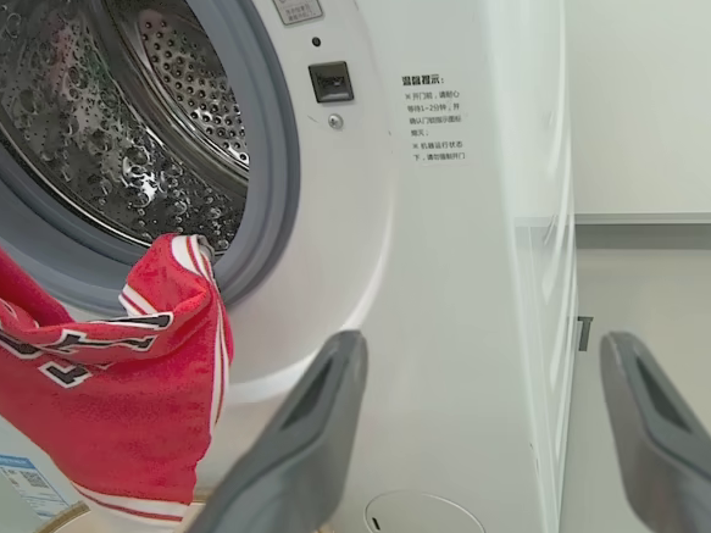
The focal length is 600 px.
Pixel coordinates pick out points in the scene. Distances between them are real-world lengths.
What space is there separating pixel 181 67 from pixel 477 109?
1.543 feet

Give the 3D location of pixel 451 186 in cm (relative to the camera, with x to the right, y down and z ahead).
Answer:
(4.7, -3.9, 29.3)

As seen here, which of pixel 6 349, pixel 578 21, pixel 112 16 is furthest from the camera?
pixel 578 21

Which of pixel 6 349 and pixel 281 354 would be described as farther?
pixel 281 354

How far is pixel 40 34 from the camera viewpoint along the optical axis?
0.56 meters

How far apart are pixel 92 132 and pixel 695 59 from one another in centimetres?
67.0

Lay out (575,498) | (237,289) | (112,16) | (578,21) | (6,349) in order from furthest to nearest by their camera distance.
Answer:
(578,21), (112,16), (575,498), (237,289), (6,349)

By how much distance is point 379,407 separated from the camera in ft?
1.30

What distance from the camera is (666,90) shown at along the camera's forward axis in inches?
28.31

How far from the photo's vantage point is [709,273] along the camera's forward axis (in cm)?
78.6

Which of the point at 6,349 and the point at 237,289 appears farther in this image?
the point at 237,289

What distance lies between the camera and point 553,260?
45.5 centimetres

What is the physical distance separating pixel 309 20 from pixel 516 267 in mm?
157

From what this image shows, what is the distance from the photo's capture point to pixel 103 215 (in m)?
0.53

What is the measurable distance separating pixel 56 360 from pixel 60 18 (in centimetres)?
42.5

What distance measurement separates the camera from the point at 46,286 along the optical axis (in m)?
0.46

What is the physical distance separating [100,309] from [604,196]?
0.67 m

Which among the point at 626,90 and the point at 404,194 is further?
the point at 626,90

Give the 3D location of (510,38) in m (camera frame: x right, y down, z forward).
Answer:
(0.070, -0.104, 0.270)

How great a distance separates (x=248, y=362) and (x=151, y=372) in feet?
0.45

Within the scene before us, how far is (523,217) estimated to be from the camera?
0.31m

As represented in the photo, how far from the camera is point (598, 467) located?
1.825 ft

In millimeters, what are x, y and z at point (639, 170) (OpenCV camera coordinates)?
(394, -136, 793)
